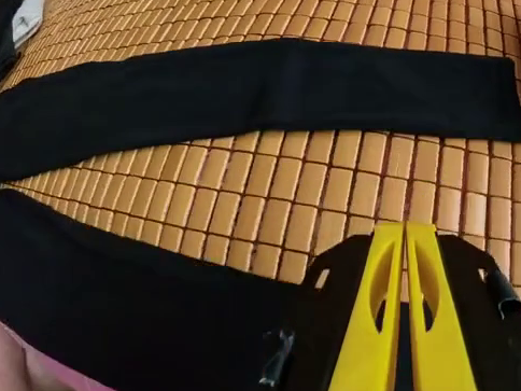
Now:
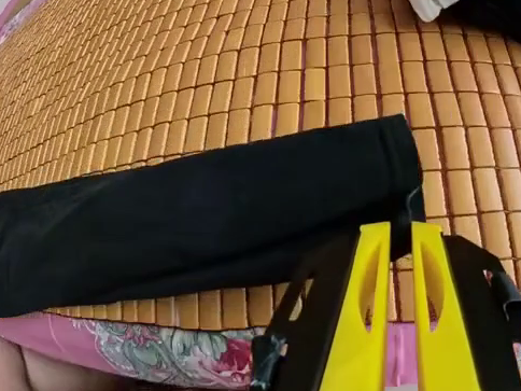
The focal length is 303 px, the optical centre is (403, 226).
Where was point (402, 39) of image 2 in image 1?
out of view
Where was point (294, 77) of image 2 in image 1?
[453, 197]
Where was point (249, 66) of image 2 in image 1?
[400, 162]
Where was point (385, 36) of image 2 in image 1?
out of view
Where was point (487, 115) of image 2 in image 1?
out of view
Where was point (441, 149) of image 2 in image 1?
out of view
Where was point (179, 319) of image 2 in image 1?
out of view
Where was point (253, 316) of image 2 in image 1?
out of view
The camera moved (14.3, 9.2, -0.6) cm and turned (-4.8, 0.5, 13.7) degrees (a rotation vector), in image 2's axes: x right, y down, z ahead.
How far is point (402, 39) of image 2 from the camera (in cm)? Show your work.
In image 1: out of view, so can't triangulate
Depth by eye ≈ 28.9 cm
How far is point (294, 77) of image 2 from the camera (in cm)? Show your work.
In image 1: (453, 197)
Lens distortion: too large to triangulate
Depth by eye ≈ 27.3 cm
